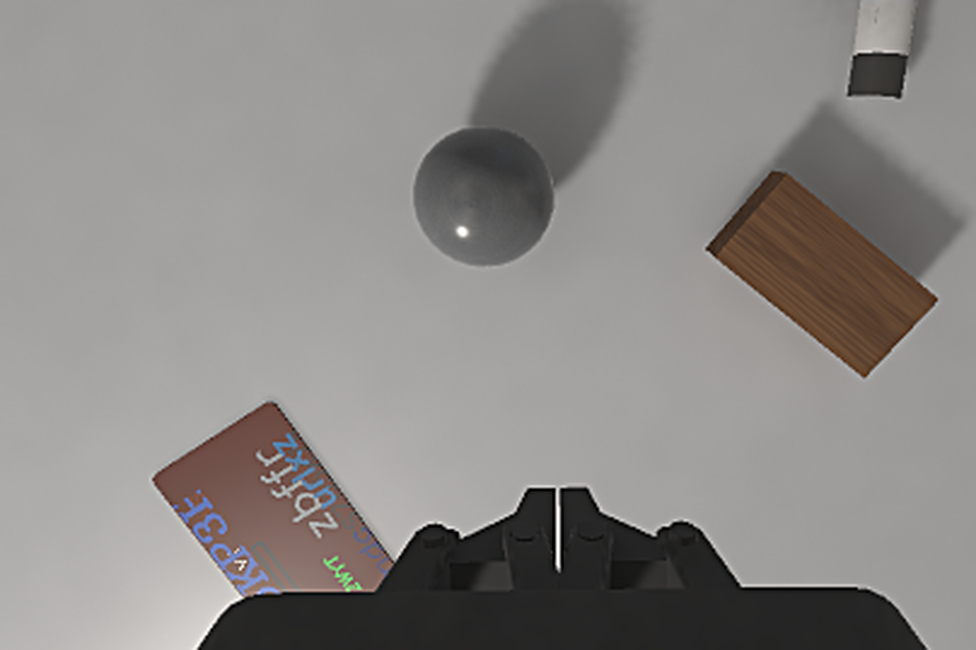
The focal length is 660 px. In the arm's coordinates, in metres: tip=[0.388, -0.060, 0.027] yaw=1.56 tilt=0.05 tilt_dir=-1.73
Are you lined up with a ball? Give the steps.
Ball: pixel (484, 196)
Spot straight below the gripper: (568, 361)
Gap right in the image ≈ -0.020 m
Gap up in the image ≈ 0.057 m
Image right, in the arm's axes = (cos(yaw), sin(yaw)) = (cos(1.56), sin(1.56)) = (0.011, 1.000)
Image up, in the arm's axes = (-sin(yaw), cos(yaw)) = (-1.000, 0.011)
Move = gap right × image right + gap up × image up = -0.020 × (0.011, 1.000) + 0.057 × (-1.000, 0.011) = (-0.057, -0.019) m
New position = tip + move = (0.388, -0.060) + (-0.057, -0.019) = (0.331, -0.079) m
Distance to move = √((-0.057)² + (-0.019)²) = 0.060 m
Lined up (within 0.02 m)? 0.060 ≥ 0.02, so no
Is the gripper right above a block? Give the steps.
Block: pixel (822, 271)
Spot straight below the gripper: (568, 361)
Gap right in the image ≈ 0.075 m
Gap up in the image ≈ 0.033 m
Image right, in the arm's axes = (cos(yaw), sin(yaw)) = (cos(1.56), sin(1.56)) = (0.011, 1.000)
Image up, in the arm's axes = (-sin(yaw), cos(yaw)) = (-1.000, 0.011)
Move = gap right × image right + gap up × image up = 0.075 × (0.011, 1.000) + 0.033 × (-1.000, 0.011) = (-0.032, 0.075) m
New position = tip + move = (0.388, -0.060) + (-0.032, 0.075) = (0.356, 0.015) m
Distance to move = √((-0.032)² + 0.075²) = 0.082 m
Lined up (within 0.02 m)? 0.082 ≥ 0.02, so no
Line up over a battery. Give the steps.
Battery: pixel (887, 1)
Spot straight below the gripper: (568, 361)
Gap right in the image ≈ 0.088 m
Gap up in the image ≈ 0.108 m
Image right, in the arm's axes = (cos(yaw), sin(yaw)) = (cos(1.56), sin(1.56)) = (0.011, 1.000)
Image up, in the arm's axes = (-sin(yaw), cos(yaw)) = (-1.000, 0.011)
Move = gap right × image right + gap up × image up = 0.088 × (0.011, 1.000) + 0.108 × (-1.000, 0.011) = (-0.107, 0.089) m
New position = tip + move = (0.388, -0.060) + (-0.107, 0.089) = (0.281, 0.029) m
Distance to move = √((-0.107)² + 0.089²) = 0.139 m
Lined up before moving (within 0.02 m)? 0.139 ≥ 0.02, so no
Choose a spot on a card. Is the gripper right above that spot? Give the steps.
Card: pixel (271, 511)
Spot straight below the gripper: (568, 361)
Gap right in the image ≈ -0.102 m
Gap up in the image ≈ -0.054 m
Image right, in the arm's axes = (cos(yaw), sin(yaw)) = (cos(1.56), sin(1.56)) = (0.011, 1.000)
Image up, in the arm's axes = (-sin(yaw), cos(yaw)) = (-1.000, 0.011)
Move = gap right × image right + gap up × image up = -0.102 × (0.011, 1.000) + (-0.054) × (-1.000, 0.011) = (0.053, -0.103) m
New position = tip + move = (0.388, -0.060) + (0.053, -0.103) = (0.441, -0.163) m
Distance to move = √(0.053² + (-0.103)²) = 0.116 m
Lined up (within 0.02 m)? 0.116 ≥ 0.02, so no
